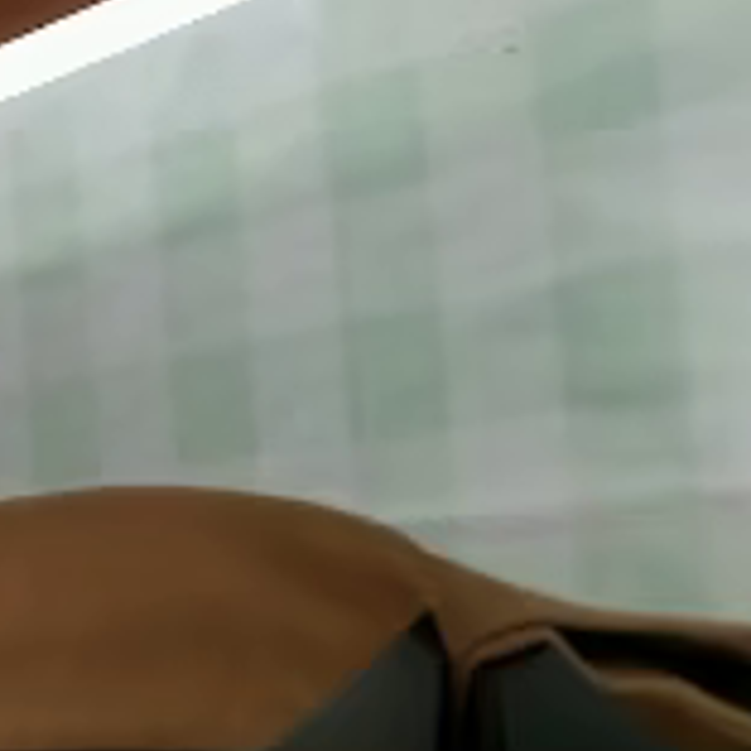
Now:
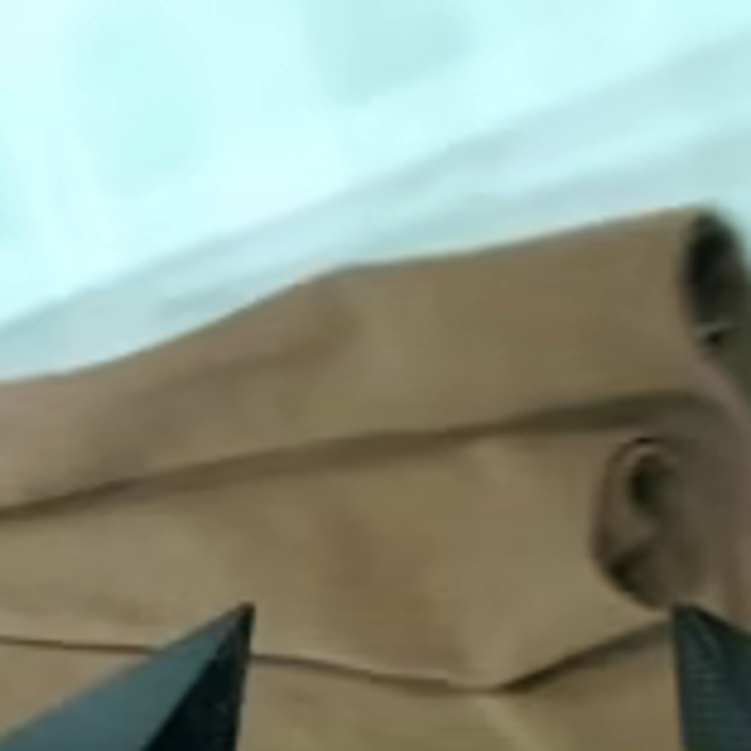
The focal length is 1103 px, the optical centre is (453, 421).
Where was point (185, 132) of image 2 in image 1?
[433, 377]
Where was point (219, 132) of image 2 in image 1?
[465, 382]
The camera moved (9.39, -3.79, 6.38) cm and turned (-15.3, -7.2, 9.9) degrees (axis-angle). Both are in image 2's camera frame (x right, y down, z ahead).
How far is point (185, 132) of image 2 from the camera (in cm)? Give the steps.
In image 1: (433, 377)
Lens distortion: small
Corrected for the turn = (433, 377) rotated by (15.3, 7.2, -9.9) degrees = (540, 64)
Shift in x = 540 - 185 = 355 px
Pixels from centre = 540 - 453 = 87 px
Depth = (focal length · move right - pixels from centre · move ahead) / shift = (1103 · 9.39 - 87 · 6.38) / 355 = (10357.17 - 555.06) / 355 = 9802.11 / 355 = 27.6 cm
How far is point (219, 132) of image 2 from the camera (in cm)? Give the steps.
In image 1: (465, 382)
Lens distortion: small
Corrected for the turn = (465, 382) rotated by (15.3, 7.2, -9.9) degrees = (575, 62)
Shift in x = 575 - 219 = 356 px
Pixels from centre = 575 - 453 = 122 px
Depth = (focal length · move right - pixels from centre · move ahead) / shift = (1103 · 9.39 - 122 · 6.38) / 356 = (10357.17 - 778.36) / 356 = 9578.81 / 356 = 26.9 cm
